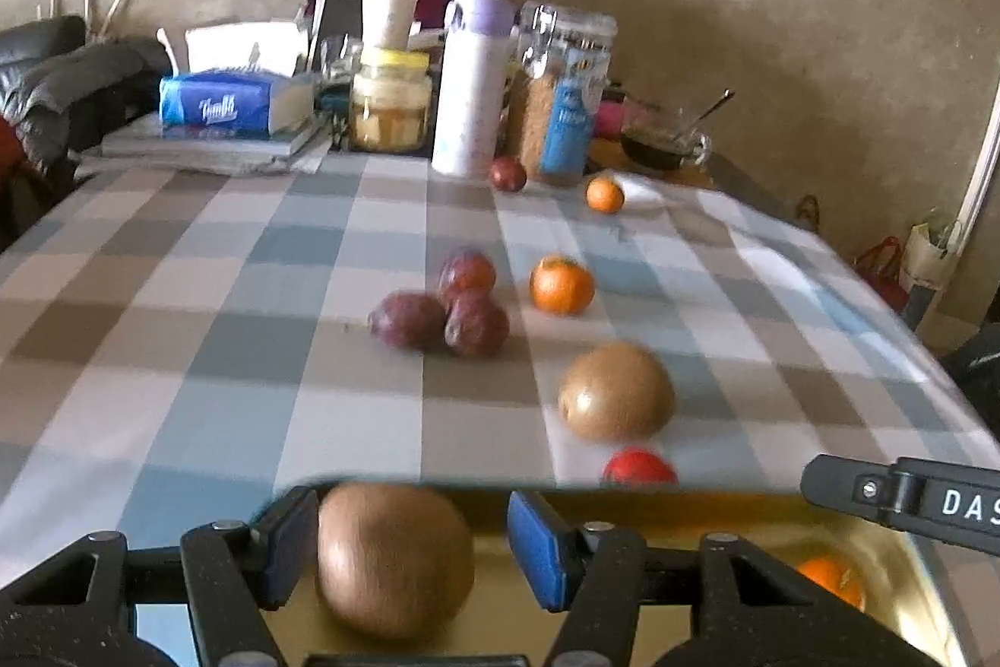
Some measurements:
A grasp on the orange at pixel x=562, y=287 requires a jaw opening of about 4 centimeters.
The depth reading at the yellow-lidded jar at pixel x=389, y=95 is 56 centimeters.
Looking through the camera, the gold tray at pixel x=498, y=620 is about 20 centimeters away.
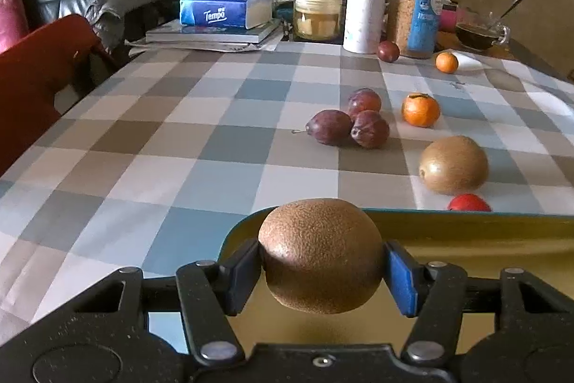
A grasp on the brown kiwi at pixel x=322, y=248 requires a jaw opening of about 5 centimeters.
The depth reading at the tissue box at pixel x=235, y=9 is 59 centimeters.
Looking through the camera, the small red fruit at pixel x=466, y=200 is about 24 centimeters away.
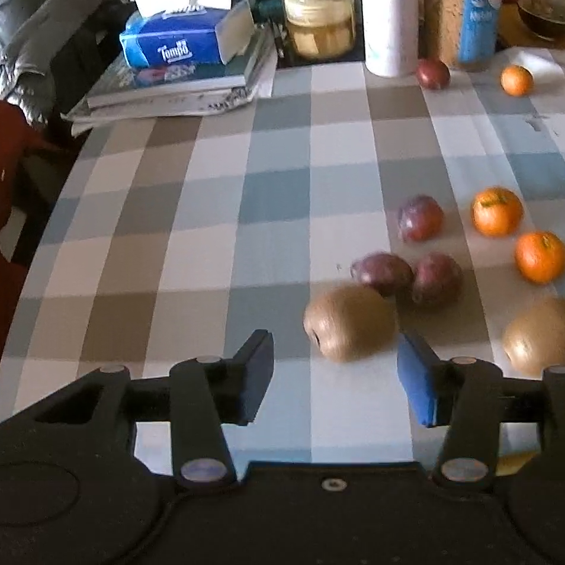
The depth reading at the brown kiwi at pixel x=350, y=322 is 27 centimeters.
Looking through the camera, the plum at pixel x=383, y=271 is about 30 centimeters away.
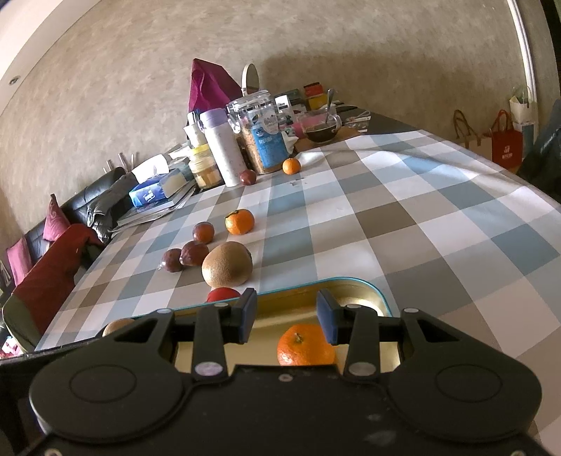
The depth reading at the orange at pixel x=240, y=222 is 38 centimeters.
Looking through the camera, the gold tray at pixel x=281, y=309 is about 22 centimeters away.
